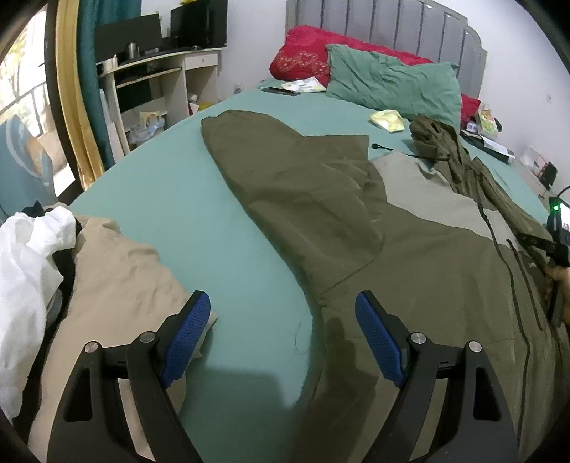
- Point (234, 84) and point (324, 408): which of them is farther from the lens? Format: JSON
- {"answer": "point (234, 84)"}
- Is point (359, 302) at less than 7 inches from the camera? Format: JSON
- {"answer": true}
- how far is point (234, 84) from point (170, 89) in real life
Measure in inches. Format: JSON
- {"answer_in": 20.6}
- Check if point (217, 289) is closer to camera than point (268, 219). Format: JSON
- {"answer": true}
